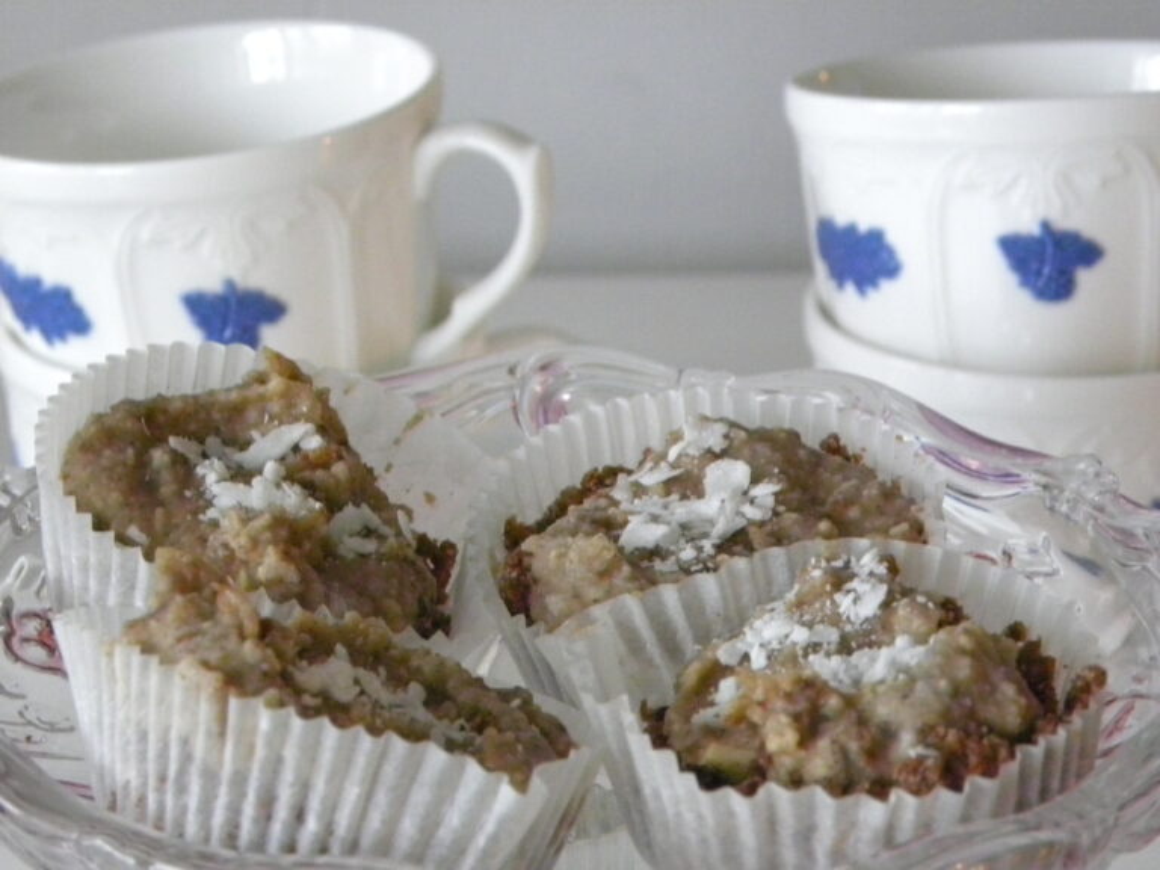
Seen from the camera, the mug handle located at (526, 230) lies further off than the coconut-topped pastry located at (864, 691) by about 6.4 in.
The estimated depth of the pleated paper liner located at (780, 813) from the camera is 13.4 in.
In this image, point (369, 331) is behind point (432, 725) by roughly 5.9 in.
